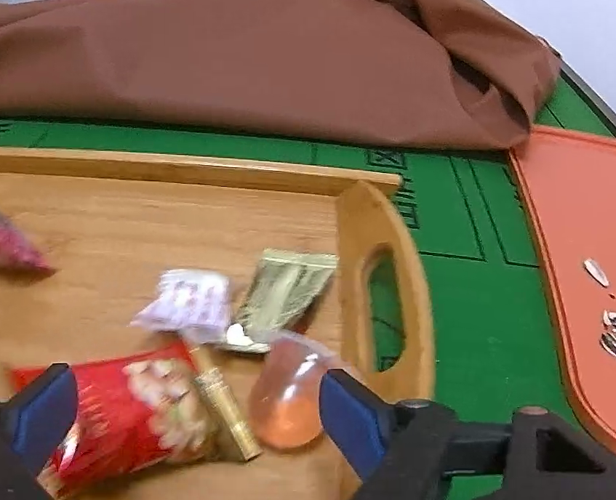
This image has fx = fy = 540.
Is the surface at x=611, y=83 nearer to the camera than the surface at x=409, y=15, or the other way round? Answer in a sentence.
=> It's the surface at x=409, y=15.
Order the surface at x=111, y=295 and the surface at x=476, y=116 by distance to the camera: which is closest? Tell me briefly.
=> The surface at x=111, y=295, by the look of it.
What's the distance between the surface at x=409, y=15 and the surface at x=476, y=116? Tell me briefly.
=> Straight line: 17.9 cm.
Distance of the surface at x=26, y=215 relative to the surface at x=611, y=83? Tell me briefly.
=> Around 102.5 cm.
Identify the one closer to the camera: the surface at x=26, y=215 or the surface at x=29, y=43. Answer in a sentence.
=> The surface at x=26, y=215 sits closer.
